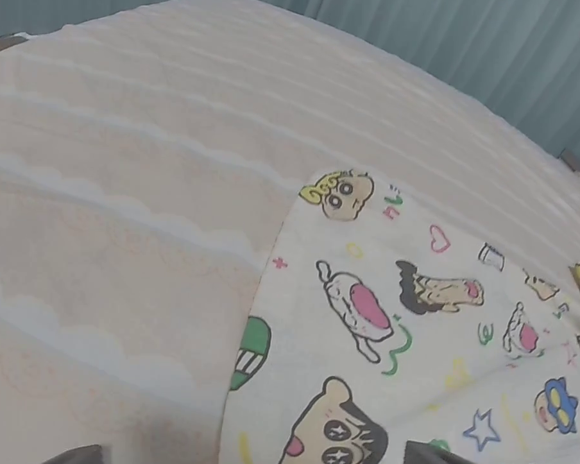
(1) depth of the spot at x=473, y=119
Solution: about 73.2 cm
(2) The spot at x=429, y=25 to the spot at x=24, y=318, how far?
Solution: about 157.2 cm
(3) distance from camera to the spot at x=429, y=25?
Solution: about 122.3 cm
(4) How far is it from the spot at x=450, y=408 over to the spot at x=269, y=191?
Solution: about 15.9 cm
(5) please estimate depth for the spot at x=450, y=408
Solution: about 13.4 cm
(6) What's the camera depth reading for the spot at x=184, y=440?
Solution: about 9.5 cm
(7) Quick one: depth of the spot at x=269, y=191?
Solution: about 21.3 cm
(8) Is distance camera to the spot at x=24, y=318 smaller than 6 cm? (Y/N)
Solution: N
